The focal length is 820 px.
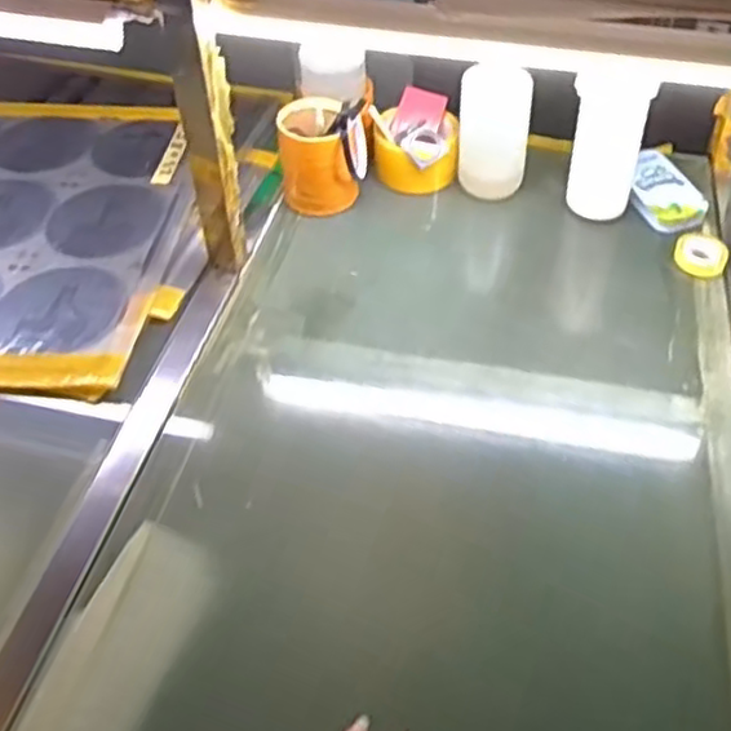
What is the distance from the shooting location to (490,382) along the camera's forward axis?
29.35 inches

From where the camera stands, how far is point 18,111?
976 mm

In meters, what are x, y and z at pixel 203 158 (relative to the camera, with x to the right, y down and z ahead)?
(-0.146, -0.193, 0.724)

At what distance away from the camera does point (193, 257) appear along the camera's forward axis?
2.709ft

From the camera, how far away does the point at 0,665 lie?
602 millimetres

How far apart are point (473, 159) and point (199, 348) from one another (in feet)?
1.156

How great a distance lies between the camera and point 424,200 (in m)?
0.939

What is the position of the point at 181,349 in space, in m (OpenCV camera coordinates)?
(-0.163, -0.026, 0.761)

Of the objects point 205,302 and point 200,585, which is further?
point 205,302

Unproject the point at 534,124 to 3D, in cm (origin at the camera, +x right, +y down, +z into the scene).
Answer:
(18.2, -26.2, 83.4)

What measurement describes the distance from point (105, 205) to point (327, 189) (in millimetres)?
243

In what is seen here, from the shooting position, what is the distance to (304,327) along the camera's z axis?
0.788 metres

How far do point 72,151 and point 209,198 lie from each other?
0.900 feet

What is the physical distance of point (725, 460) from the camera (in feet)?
2.264

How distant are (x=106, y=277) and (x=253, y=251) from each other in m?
0.143

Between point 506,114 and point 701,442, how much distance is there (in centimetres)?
37.2

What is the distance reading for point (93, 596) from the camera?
2.078ft

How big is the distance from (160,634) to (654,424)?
0.415 meters

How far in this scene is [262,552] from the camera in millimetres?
654
